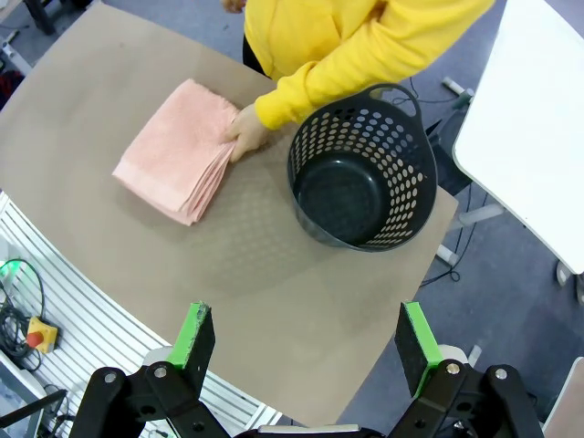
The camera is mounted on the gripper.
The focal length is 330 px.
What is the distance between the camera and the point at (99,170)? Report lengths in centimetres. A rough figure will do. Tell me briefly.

65 cm from the camera.

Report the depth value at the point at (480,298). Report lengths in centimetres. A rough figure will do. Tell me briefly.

158 cm from the camera.

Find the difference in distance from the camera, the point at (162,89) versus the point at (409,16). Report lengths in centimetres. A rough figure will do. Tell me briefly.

My estimate is 31 cm.

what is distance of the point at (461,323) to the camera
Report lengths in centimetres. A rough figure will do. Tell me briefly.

Somewhere near 156 cm.

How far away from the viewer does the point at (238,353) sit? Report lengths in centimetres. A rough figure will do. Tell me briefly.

61 cm.

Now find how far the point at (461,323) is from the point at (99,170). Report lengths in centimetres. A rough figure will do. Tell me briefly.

Roughly 174 cm.

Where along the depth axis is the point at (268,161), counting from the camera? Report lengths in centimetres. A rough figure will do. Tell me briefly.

About 68 cm.

